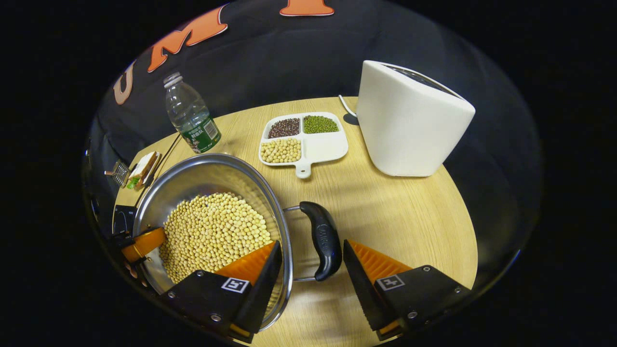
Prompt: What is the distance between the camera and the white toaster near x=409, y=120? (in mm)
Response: 126 millimeters.

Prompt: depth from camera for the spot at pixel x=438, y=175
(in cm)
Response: Depth: 21.0 centimeters.

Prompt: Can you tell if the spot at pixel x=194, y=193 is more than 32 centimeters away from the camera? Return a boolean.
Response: False

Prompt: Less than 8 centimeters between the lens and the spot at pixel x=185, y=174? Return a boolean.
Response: False

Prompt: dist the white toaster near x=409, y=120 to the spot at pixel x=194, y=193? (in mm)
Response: I get 315 millimeters.

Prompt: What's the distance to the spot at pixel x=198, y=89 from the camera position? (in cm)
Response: It's about 33.5 centimeters away.

